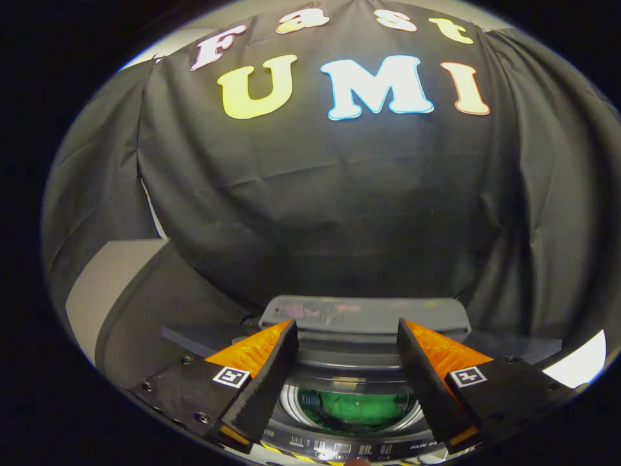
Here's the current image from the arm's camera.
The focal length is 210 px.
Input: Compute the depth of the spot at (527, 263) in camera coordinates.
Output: About 462 millimeters.
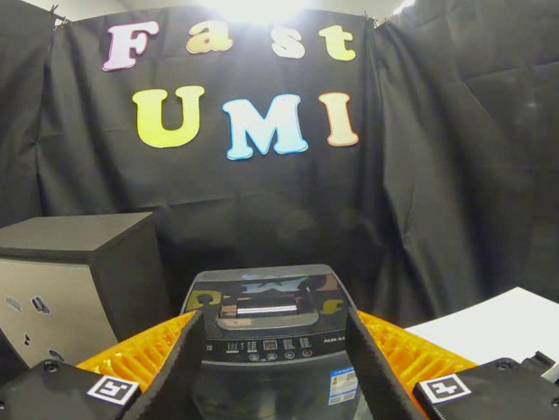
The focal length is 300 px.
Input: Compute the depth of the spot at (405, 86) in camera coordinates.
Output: About 1186 millimeters.
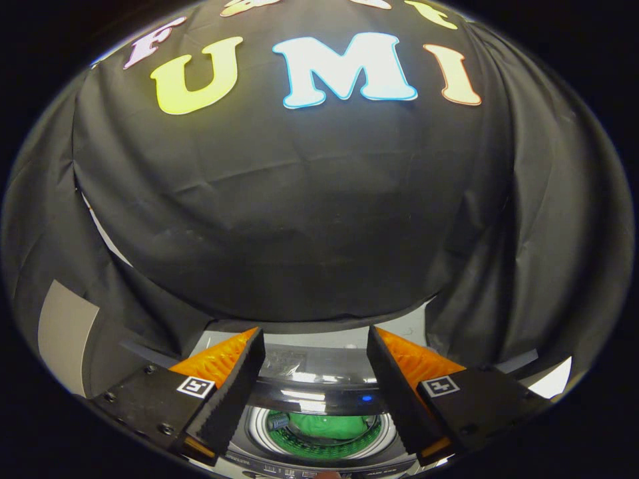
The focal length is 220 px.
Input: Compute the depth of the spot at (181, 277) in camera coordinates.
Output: About 833 millimeters.
